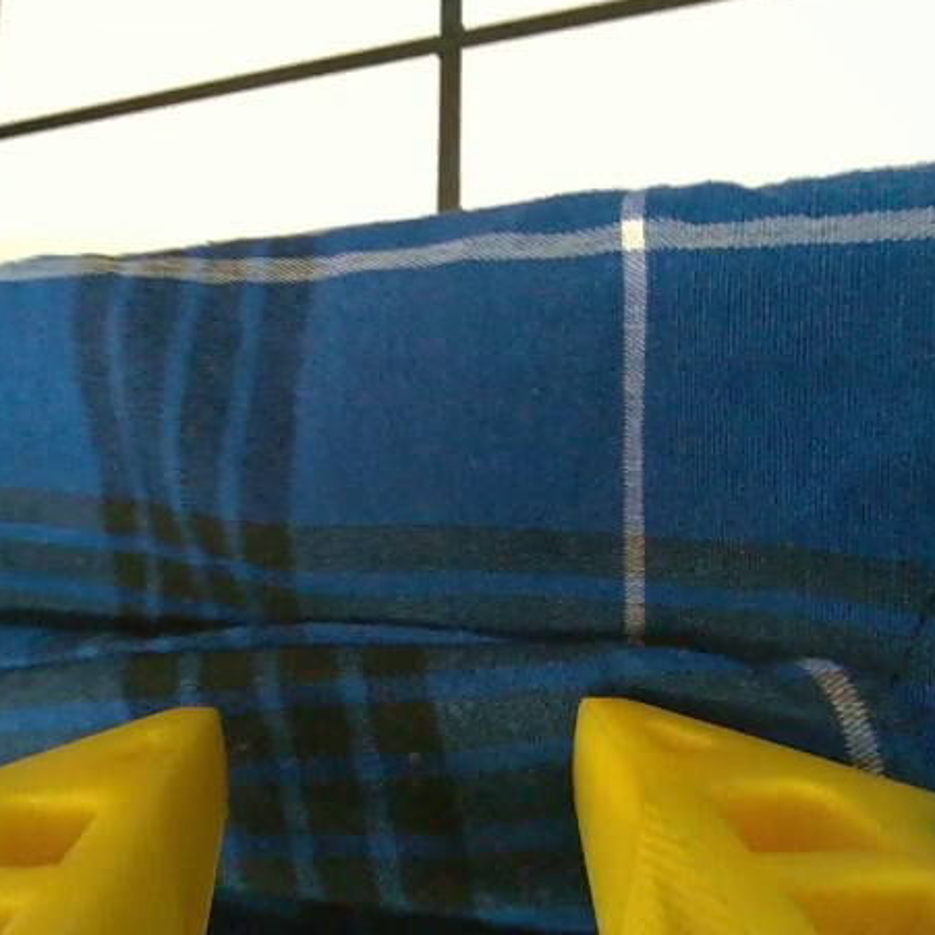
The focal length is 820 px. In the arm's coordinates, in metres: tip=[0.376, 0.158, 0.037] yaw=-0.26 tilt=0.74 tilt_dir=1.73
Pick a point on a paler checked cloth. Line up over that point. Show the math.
Paler checked cloth: pixel (390, 490)
Spot straight below the gripper: (407, 743)
Offset right in the picture ≈ -0.002 m
Offset up in the picture ≈ 0.030 m
Picture right, in the arm's axes = (cos(yaw), sin(yaw)) = (cos(-0.26), sin(-0.26)) = (0.966, -0.257)
Picture up, in the arm's axes = (-sin(yaw), cos(yaw)) = (0.257, 0.966)
Move = offset right · picture right + offset up · picture up = -0.002 · (0.966, -0.257) + 0.030 · (0.257, 0.966) = (0.006, 0.029) m
Goal = tip + move = (0.376, 0.158) + (0.006, 0.029) = (0.382, 0.187) m
Length of the move = √(0.006² + 0.029²) = 0.030 m
Already lined up (within 0.02 m)? 0.030 ≥ 0.02, so no
